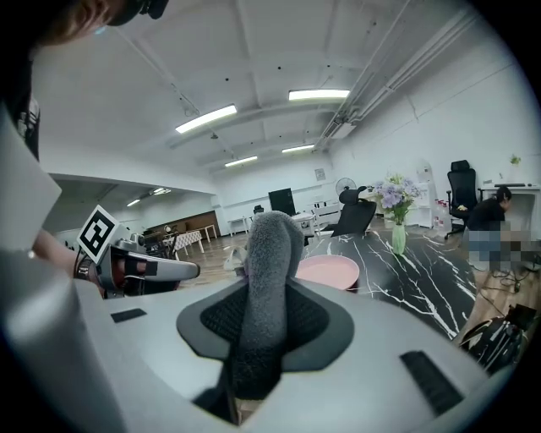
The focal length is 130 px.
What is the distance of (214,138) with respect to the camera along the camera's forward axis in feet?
8.70

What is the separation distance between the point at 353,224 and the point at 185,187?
15.133 feet

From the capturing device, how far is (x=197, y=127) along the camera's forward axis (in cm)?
270.1

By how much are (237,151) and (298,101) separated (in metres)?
2.92

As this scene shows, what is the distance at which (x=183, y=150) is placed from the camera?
355.0cm

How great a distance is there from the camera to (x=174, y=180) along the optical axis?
3.26 meters

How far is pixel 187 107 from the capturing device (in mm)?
1677

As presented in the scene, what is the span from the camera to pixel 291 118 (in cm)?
334.2

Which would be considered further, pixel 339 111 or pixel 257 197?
pixel 257 197

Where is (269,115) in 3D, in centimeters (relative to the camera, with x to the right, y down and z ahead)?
(-4.1, -262.1, 288.0)

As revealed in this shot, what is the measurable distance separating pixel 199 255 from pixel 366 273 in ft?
13.88

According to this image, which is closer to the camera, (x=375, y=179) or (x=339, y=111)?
(x=339, y=111)

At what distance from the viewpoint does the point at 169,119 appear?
209.1 cm

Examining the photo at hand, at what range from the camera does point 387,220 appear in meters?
2.30

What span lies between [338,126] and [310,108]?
3.454 ft

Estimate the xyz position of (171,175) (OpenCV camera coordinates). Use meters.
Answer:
(-2.969, -1.156, 3.144)

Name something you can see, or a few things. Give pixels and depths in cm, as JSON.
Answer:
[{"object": "grey fuzzy cloth", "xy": [266, 295], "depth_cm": 8.4}, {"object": "plate", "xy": [330, 271], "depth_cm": 44.9}]

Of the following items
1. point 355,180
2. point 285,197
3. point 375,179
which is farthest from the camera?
point 355,180
